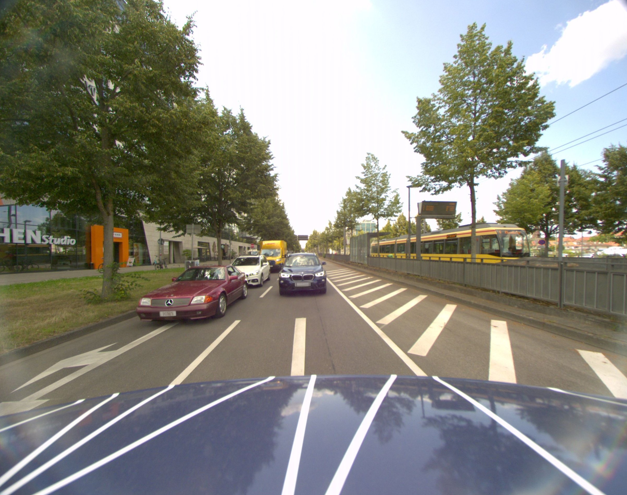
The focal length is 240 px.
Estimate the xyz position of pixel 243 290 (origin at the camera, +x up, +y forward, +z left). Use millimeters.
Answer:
(-1537, 8327, 2475)

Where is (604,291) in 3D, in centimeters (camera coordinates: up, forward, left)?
(-75, 399, -496)

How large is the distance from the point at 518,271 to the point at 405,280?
593 cm

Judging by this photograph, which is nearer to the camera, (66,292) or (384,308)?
(384,308)

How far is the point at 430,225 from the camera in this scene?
56.5 m

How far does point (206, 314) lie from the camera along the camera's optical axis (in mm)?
5266

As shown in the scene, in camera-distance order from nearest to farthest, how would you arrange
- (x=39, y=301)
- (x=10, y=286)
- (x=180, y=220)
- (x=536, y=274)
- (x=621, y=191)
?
(x=536, y=274) < (x=39, y=301) < (x=10, y=286) < (x=180, y=220) < (x=621, y=191)

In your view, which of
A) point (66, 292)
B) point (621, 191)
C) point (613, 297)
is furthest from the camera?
point (621, 191)

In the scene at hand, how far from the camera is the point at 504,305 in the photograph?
5.80 m

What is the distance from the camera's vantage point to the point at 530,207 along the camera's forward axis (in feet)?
58.2

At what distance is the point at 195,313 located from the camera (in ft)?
16.9

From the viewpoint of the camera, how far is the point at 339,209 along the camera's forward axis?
27762 mm

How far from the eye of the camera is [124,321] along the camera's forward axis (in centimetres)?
599

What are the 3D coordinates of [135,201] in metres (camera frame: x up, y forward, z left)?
(1.73, 9.08, 6.74)

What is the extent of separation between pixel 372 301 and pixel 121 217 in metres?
10.1

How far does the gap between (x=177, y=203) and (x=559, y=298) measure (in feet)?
40.4

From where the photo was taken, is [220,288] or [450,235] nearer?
[220,288]

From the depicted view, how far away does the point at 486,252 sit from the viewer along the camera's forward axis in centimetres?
1553

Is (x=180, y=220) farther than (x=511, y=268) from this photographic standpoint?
Yes

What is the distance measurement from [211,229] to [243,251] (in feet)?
189

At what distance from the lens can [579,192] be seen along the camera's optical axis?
24.2 m

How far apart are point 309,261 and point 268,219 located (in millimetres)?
26269

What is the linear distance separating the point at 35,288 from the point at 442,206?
60.9 ft
